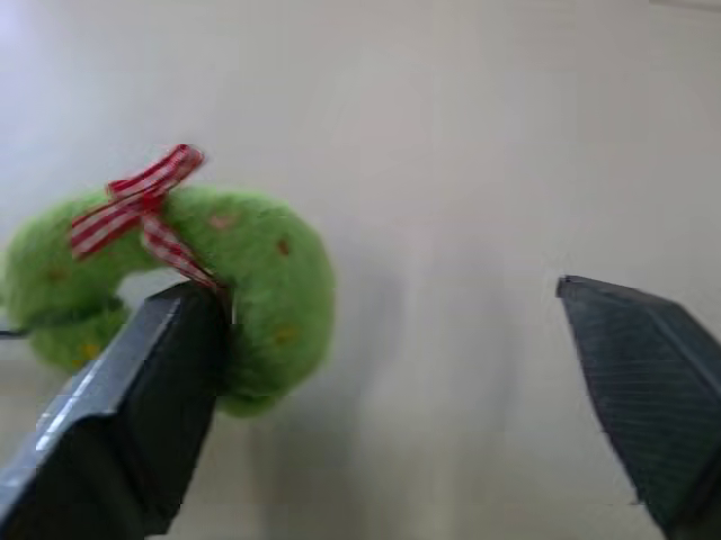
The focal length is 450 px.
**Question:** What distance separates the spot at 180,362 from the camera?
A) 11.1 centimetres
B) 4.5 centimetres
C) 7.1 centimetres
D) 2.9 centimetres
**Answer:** C

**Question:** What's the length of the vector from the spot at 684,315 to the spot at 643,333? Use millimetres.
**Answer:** 7 millimetres

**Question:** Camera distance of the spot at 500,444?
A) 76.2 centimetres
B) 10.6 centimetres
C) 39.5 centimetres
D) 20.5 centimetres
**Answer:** B

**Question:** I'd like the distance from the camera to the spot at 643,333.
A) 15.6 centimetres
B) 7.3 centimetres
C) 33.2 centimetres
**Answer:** B

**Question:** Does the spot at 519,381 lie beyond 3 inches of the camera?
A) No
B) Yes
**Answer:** B

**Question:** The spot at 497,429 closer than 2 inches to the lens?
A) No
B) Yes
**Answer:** A

